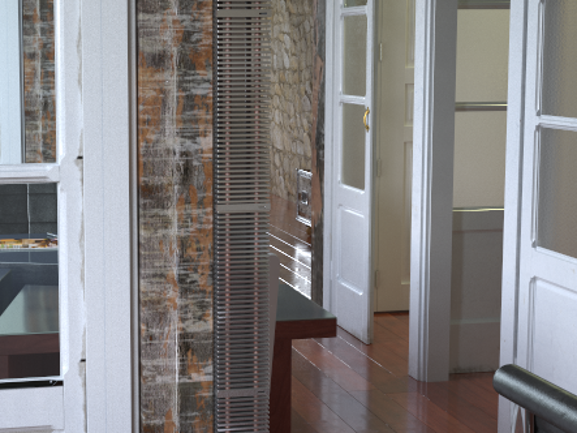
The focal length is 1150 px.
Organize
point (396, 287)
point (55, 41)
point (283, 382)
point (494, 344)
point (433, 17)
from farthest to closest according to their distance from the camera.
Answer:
point (396, 287), point (494, 344), point (433, 17), point (283, 382), point (55, 41)

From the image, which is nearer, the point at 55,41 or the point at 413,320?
the point at 55,41

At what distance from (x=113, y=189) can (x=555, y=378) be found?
85.4 inches

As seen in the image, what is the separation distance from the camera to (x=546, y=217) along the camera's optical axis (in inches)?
159

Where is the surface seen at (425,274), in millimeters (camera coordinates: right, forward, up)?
(570, 4993, -243)

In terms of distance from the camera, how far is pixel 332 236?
607cm

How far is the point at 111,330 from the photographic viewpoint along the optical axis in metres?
2.39

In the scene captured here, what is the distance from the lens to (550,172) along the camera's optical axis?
4.01 m

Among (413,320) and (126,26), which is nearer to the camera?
(126,26)

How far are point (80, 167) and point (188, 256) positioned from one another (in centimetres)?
29

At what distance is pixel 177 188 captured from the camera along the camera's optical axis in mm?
2379

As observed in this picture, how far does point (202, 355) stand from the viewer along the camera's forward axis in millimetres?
2445

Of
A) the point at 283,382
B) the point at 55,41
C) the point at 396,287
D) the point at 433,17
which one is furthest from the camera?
the point at 396,287

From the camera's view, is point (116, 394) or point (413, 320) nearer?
point (116, 394)

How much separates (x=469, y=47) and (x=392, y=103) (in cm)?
118

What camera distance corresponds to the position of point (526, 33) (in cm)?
410

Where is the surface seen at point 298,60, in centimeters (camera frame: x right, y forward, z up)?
(9, 1055, 141)

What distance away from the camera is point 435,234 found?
4.97m

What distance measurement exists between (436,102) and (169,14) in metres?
2.71

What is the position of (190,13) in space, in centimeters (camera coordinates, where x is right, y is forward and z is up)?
(-20, 234, 41)

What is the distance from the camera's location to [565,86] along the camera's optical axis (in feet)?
12.8

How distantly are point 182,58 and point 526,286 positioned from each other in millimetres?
2165

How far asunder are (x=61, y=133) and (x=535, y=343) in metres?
2.32
